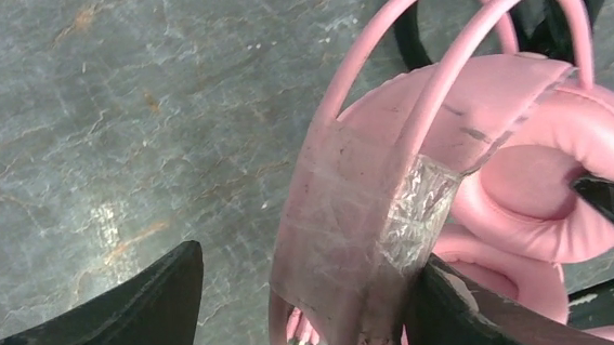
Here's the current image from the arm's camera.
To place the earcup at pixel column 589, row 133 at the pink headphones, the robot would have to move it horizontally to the left in the image.
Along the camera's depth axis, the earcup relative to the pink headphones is farther.
